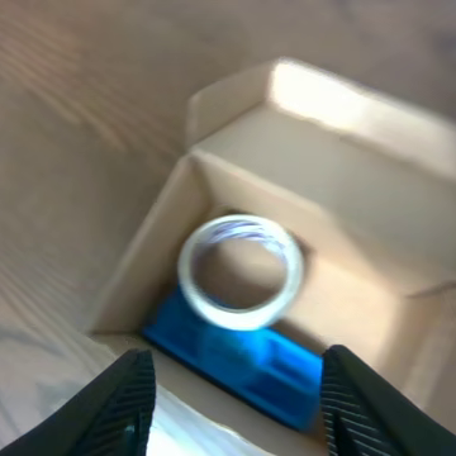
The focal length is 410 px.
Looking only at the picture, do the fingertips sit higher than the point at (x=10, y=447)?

Yes.

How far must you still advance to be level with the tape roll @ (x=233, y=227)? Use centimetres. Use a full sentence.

Looking down the gripper's axis, the fingertips are behind the tape roll @ (x=233, y=227) by 24.2cm.

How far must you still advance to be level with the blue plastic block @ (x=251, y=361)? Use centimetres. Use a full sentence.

Looking down the gripper's axis, the fingertips are behind the blue plastic block @ (x=251, y=361) by 16.8cm.

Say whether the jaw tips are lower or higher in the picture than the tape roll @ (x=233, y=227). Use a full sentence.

The jaw tips are lower in the picture.

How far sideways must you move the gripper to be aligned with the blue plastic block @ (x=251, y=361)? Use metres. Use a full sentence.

To be in line with the blue plastic block @ (x=251, y=361), the fingertips should slide 0.012m right.

